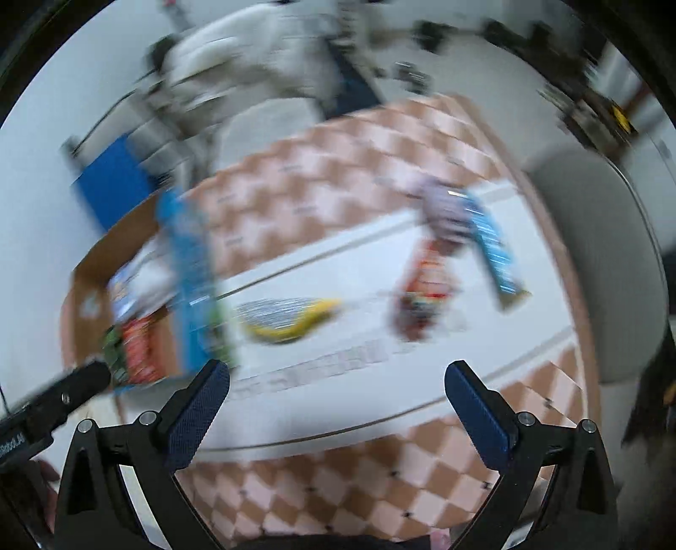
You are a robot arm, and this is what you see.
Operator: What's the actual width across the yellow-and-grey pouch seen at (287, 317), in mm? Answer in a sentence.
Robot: For the yellow-and-grey pouch seen at (287, 317), the width is 58 millimeters.
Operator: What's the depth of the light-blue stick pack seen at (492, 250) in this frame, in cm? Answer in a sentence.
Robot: The camera is separated from the light-blue stick pack seen at (492, 250) by 29.6 centimeters.
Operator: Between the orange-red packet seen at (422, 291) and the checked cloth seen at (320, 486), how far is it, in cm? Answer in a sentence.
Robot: Going straight from the checked cloth seen at (320, 486) to the orange-red packet seen at (422, 291) covers 30.7 centimeters.
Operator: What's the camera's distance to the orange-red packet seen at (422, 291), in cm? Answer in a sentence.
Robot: Looking through the camera, the orange-red packet seen at (422, 291) is about 27.9 centimeters away.
